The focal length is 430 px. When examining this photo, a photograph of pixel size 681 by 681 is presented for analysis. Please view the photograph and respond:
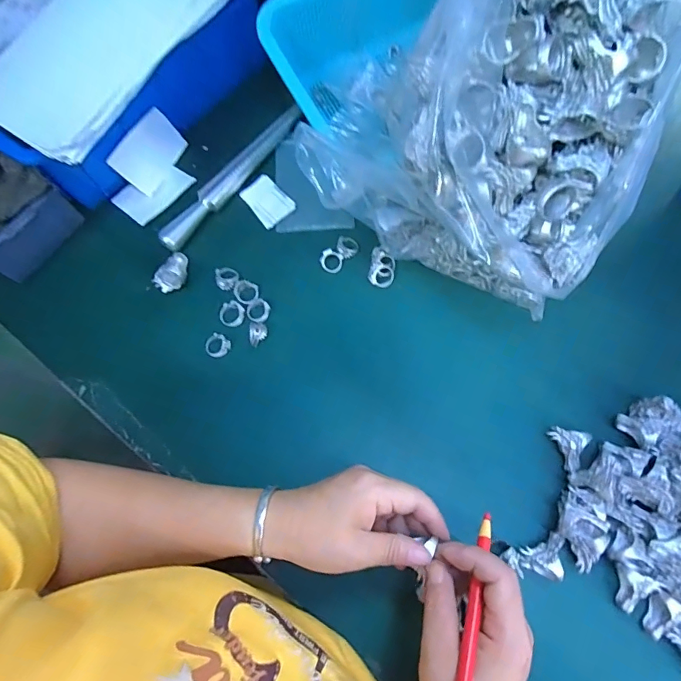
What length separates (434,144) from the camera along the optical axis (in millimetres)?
302

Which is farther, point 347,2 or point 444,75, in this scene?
point 347,2

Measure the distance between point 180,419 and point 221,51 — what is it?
366 millimetres

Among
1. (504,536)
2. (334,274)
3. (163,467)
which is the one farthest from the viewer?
(334,274)

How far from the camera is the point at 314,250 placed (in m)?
0.452

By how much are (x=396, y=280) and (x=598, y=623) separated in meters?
0.350

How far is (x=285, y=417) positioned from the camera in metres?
0.408

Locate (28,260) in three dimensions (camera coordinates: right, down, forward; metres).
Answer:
(-0.294, -0.074, 0.456)

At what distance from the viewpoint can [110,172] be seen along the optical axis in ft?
1.559

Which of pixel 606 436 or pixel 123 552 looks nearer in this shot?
pixel 123 552

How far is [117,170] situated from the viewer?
46.8 cm

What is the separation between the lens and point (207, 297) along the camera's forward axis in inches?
17.46

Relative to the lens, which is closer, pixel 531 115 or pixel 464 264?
pixel 531 115

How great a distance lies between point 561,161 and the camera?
0.885ft

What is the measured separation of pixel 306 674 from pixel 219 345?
0.907 ft

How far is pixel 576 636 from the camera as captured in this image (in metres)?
0.319

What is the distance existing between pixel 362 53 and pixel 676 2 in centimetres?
31.1

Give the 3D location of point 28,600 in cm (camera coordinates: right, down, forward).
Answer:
(-13.0, 11.1, 18.9)

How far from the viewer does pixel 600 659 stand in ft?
1.028

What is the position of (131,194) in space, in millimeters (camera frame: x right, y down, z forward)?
(-212, -149, 490)

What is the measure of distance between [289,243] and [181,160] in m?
0.159

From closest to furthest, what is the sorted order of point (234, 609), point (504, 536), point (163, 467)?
1. point (234, 609)
2. point (504, 536)
3. point (163, 467)

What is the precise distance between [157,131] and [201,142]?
45 mm
